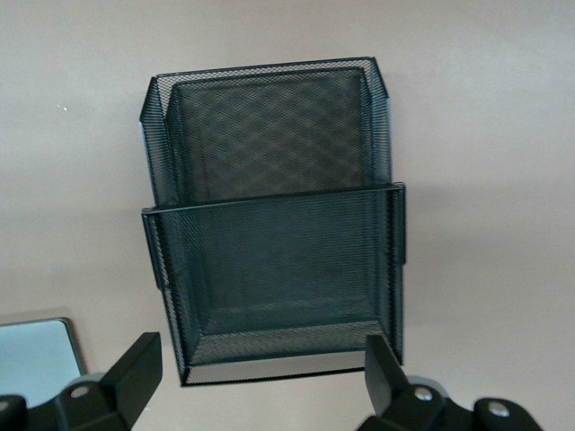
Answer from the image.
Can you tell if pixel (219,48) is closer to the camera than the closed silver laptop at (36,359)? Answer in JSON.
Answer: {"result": true}
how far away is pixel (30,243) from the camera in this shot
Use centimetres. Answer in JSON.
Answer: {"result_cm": 49.0}
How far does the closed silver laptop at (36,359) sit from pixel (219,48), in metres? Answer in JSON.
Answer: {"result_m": 0.532}
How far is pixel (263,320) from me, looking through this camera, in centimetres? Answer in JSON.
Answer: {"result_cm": 50.2}
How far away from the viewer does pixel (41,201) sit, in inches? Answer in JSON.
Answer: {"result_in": 18.7}
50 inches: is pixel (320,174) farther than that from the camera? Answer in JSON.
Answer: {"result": false}
